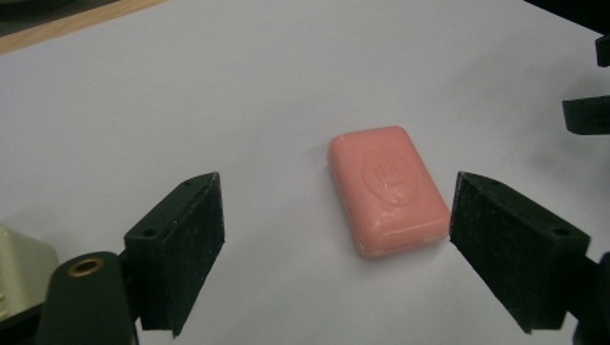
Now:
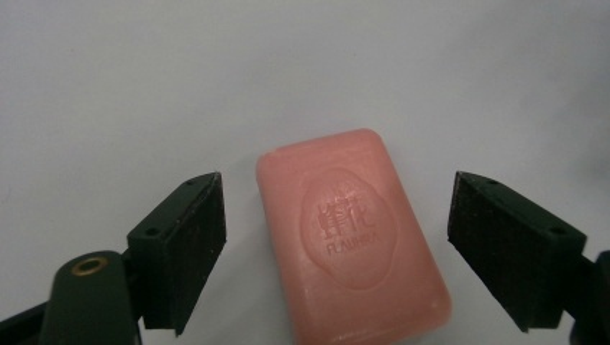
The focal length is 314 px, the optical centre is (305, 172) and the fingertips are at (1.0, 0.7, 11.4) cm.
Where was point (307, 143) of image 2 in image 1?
[362, 132]
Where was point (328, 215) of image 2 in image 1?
[379, 169]
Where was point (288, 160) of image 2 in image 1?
[351, 140]
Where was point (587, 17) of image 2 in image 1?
[538, 71]
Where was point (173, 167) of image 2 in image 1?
[265, 151]
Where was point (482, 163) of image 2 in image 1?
[471, 157]
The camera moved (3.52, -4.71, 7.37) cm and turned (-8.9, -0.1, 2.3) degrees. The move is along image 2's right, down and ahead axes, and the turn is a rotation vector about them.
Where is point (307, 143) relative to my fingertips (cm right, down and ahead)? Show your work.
Match in image 1: (362, 132)
Lens distortion: small
With the camera's turn undone = (362, 132) rotated by (8.9, 0.1, -2.3) degrees = (362, 79)
Shift in y = 79 - 143 = -64 px
Pixels from centre = 79 - 172 = -93 px
Depth = (focal length * move down - pixels from centre * move ahead) / shift = (314 * (-4.71) - (-93) * 7.37) / (-64) = (-1478.94 - (-685.41)) / (-64) = -793.53 / (-64) = 12.4 cm
Right of the camera = (x - centre x) * depth / focal length = (307 - 305) * 12.4 / 314 = 0.1 cm
Down from the camera = (y - centre y) * depth / focal length = (143 - 172) * 12.4 / 314 = -1.1 cm
From the fingertips = (right, down, depth) - fingertips = (0.1, -1.1, 12.4) - (1.0, 0.7, 11.4) = (-0.9, -1.8, 1.0) cm
Between the fingers? no
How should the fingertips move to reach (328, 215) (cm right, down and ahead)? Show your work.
Match in image 1: (379, 169)
Lens distortion: small
With the camera's turn undone = (379, 169) rotated by (8.9, 0.1, -2.3) degrees = (379, 117)
Shift in y = 117 - 215 = -98 px
Pixels from centre = 117 - 172 = -55 px
Depth = (focal length * move down - pixels from centre * move ahead) / shift = (314 * (-4.71) - (-55) * 7.37) / (-98) = (-1478.94 - (-405.35)) / (-98) = -1073.59 / (-98) = 11.0 cm
Right of the camera = (x - centre x) * depth / focal length = (328 - 305) * 11.0 / 314 = 0.8 cm
Down from the camera = (y - centre y) * depth / focal length = (215 - 172) * 11.0 / 314 = 1.5 cm
From the fingertips = (right, down, depth) - fingertips = (0.8, 1.5, 11.0) - (1.0, 0.7, 11.4) = (-0.2, 0.8, -0.4) cm
Between the fingers? yes
